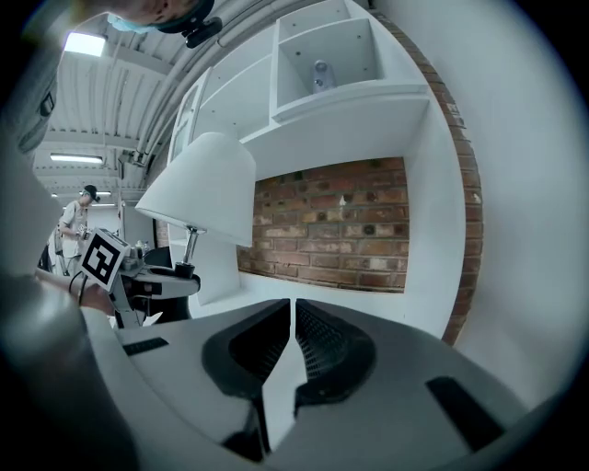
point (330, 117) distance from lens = 20.8 centimeters
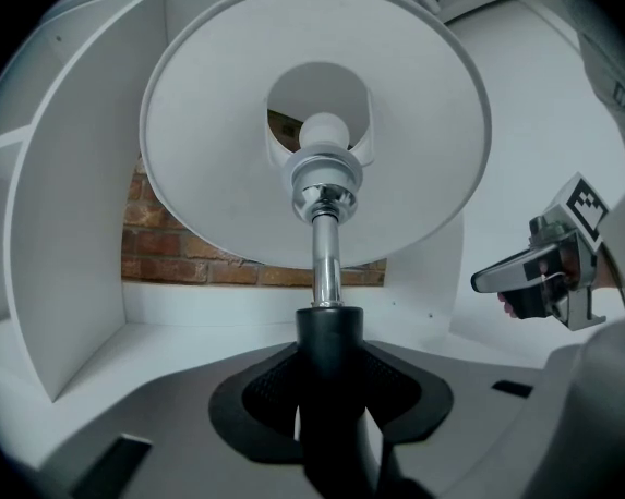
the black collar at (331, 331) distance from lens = 7.3 centimeters
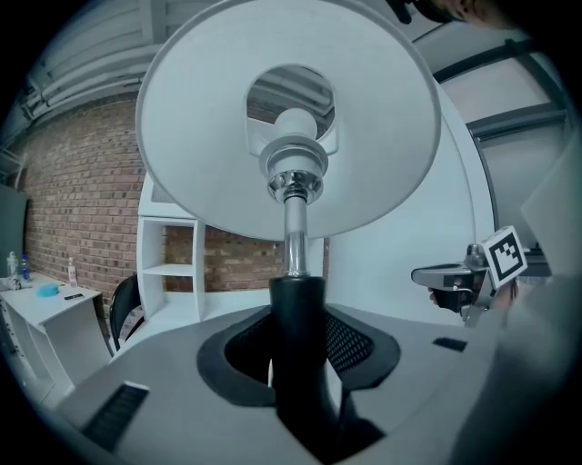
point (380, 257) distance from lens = 81.0 centimeters
